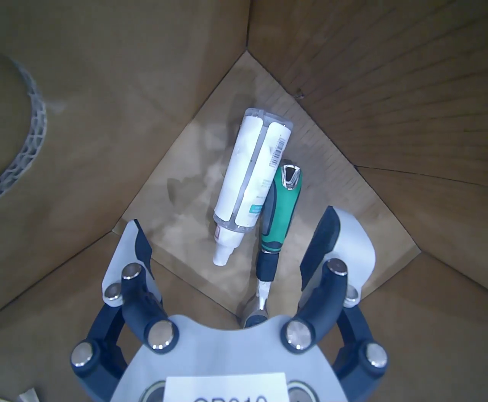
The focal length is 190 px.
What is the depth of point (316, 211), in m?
0.20
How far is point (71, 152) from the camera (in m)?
0.07
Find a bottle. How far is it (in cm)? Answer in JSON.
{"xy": [263, 136], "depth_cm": 13.7}
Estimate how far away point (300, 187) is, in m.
0.17
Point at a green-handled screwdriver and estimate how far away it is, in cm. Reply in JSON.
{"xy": [278, 208], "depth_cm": 17.1}
